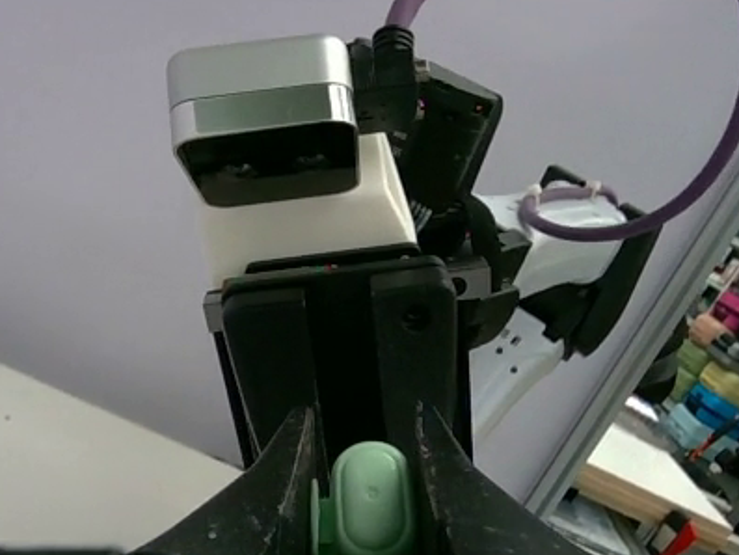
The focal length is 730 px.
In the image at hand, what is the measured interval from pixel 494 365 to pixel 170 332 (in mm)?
423

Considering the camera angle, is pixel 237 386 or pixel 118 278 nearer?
pixel 237 386

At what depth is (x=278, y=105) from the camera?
0.160 m

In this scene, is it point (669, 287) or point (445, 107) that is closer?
point (445, 107)

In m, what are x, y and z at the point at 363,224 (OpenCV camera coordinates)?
(-0.002, -0.014, 0.198)

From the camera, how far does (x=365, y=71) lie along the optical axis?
17.1 cm

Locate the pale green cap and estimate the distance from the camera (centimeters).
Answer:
(373, 526), 11.1 centimeters

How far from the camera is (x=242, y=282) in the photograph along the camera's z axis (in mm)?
188

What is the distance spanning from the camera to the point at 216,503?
0.316 ft

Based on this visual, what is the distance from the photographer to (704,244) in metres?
0.762

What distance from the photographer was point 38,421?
0.694 metres

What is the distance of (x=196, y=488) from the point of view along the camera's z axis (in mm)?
716

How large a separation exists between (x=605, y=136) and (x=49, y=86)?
0.575m

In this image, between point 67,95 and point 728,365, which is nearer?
point 67,95

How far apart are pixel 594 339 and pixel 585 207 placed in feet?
0.393

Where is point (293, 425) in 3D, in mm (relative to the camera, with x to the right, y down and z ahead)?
(-15, 28, 138)

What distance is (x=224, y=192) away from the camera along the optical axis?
0.184 metres

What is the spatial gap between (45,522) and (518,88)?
1.963 ft
